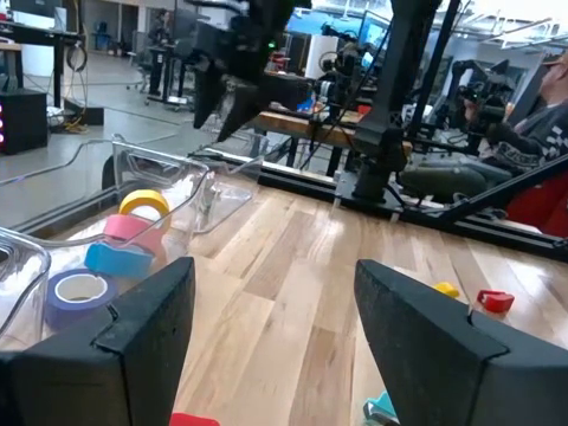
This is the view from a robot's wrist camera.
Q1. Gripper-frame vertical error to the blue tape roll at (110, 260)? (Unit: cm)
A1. 10.8 centimetres down.

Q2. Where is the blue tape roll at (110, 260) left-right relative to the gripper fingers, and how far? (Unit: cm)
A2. 13.6 centimetres left.

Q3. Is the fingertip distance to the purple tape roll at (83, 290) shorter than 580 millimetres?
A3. Yep.

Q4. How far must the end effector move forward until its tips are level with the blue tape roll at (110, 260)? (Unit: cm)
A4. 22.9 centimetres.

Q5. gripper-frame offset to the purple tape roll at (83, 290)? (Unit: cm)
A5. 15.1 centimetres left, 12.0 centimetres down, 19.5 centimetres forward.

